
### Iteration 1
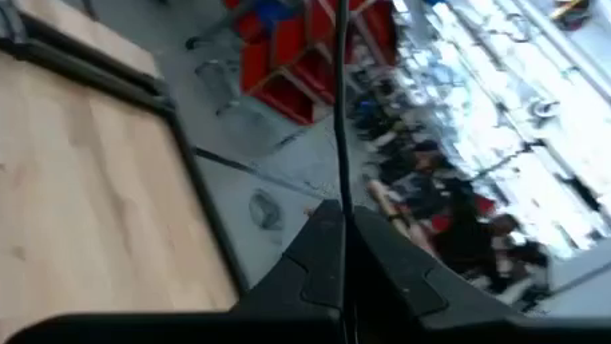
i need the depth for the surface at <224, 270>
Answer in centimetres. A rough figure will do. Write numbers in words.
Sixty-six centimetres
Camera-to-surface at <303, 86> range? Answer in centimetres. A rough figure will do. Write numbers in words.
Three hundred fifty-one centimetres

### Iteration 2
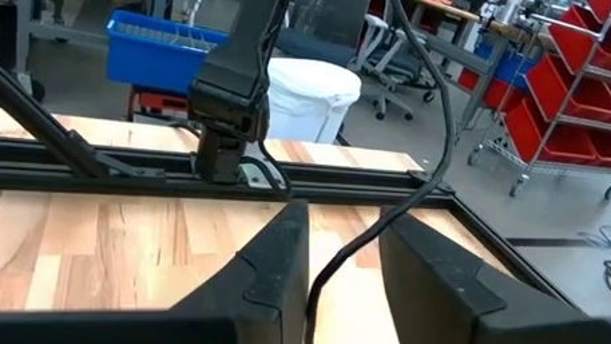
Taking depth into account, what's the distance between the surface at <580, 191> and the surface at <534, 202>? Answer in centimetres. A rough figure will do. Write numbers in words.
Seventy-five centimetres
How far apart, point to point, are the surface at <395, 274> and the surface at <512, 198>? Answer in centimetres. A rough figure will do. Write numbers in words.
Three hundred six centimetres
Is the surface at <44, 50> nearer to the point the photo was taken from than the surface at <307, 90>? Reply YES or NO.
NO
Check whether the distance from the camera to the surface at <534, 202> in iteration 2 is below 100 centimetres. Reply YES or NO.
NO
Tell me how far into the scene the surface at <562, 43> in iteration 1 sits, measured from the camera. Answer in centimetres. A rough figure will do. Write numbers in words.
Three hundred fifty-six centimetres
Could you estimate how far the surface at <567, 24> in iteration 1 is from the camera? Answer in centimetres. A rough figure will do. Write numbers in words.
Three hundred sixty-five centimetres
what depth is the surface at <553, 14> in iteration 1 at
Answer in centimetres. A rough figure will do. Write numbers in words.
Three hundred sixty-three centimetres
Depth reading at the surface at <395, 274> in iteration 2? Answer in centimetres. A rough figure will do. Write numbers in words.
Nine centimetres
